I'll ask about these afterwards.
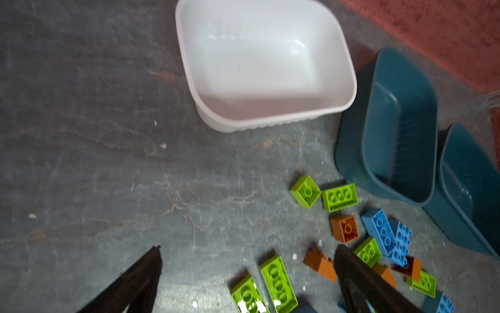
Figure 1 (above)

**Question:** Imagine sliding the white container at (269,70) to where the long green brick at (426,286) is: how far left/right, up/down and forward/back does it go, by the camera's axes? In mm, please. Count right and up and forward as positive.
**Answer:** [289, -354, 28]

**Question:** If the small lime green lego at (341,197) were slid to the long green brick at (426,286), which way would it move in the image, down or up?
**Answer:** down

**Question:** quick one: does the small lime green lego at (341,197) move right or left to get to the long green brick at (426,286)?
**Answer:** right

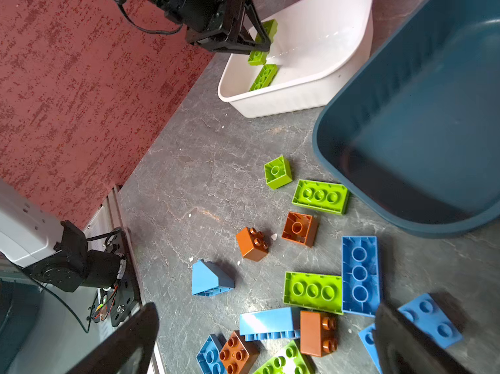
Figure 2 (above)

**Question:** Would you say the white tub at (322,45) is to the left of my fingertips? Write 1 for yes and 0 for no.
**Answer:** 0

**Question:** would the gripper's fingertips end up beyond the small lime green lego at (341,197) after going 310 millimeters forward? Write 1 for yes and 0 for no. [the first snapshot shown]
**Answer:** 1

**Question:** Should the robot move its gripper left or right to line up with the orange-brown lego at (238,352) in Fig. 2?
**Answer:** left

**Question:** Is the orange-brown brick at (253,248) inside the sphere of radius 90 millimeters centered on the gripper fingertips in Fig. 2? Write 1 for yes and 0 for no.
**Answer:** 0

